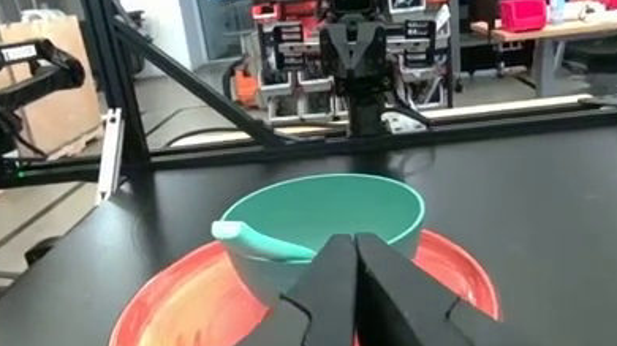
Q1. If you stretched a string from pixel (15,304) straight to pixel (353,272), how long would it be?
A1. approximately 47.9 cm

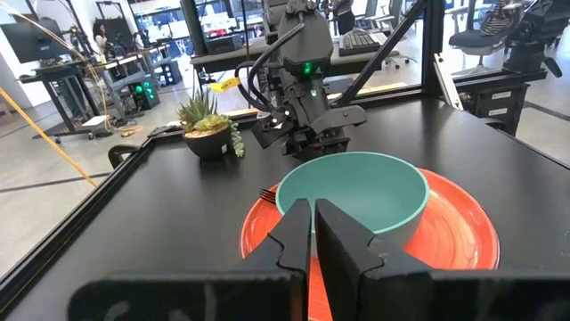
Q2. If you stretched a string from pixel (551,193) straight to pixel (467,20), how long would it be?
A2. approximately 362.2 cm

